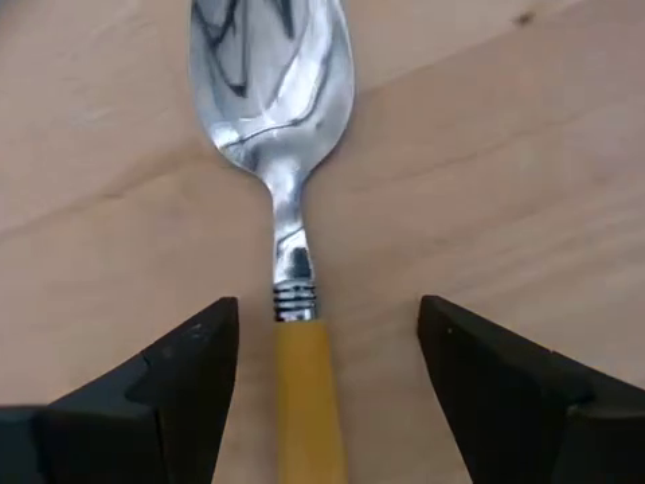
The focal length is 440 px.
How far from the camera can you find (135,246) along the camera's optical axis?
0.114m

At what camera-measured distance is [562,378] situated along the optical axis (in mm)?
67

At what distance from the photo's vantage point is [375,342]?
0.112 m

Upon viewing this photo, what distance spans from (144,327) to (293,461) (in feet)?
0.167

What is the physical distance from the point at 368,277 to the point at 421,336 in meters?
0.019

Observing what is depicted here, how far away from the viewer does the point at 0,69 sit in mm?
119

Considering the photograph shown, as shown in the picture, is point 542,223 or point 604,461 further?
point 542,223

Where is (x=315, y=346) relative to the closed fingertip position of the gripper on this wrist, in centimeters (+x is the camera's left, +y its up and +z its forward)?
(0.3, -0.5, -0.6)

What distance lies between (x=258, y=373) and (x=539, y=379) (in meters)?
0.067

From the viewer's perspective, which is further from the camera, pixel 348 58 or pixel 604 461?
pixel 348 58

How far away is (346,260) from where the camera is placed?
114 mm

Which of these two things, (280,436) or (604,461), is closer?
(604,461)

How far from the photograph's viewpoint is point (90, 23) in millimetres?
120

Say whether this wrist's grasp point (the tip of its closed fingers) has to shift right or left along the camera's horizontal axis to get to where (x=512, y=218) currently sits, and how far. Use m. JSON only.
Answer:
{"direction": "right", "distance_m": 0.047}

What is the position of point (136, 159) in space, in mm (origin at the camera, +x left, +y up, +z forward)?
(52, 23, 116)

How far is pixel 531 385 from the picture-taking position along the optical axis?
0.219 feet

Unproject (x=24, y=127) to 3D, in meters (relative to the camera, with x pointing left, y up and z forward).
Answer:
(0.085, 0.033, 0.117)

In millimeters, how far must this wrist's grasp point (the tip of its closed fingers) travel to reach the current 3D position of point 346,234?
23

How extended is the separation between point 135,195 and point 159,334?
0.125 ft

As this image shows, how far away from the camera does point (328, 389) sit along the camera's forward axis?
0.104 m

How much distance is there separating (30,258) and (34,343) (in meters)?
0.023

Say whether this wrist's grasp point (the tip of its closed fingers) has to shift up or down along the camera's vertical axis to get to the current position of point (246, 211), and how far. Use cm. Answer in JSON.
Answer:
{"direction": "up", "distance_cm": 2.8}

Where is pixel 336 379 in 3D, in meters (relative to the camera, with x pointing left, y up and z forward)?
(-0.003, -0.035, 0.111)

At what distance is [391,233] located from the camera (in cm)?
11.5

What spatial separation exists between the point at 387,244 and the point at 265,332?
0.129ft
